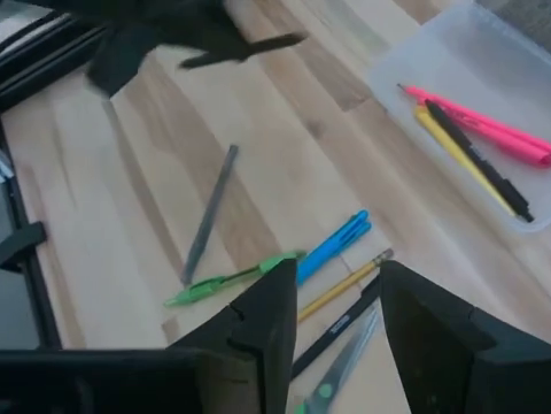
Prompt: When the scissors is pulled away from the black pen @ 501,183, which side of the scissors goes last, left or right?
Response: right

Prompt: If I crop a thin strip at a time from the right side, which of the black pen @ 501,183 or the scissors stays in the picture longer?
Response: the scissors

Prompt: Is a rightward sweep from the image centre the one that risks meeting the yellow pen @ 424,116?
Response: yes

Prompt: In OpenGL-style texture coordinates with v = 0 at the bottom of the image, which has the greater v, the scissors or the yellow pen @ 424,116?
Response: the yellow pen

Prompt: If the gripper ignored the item closer to the image's top edge, which of the scissors or the black pen @ 501,183 would it pick?
Response: the scissors

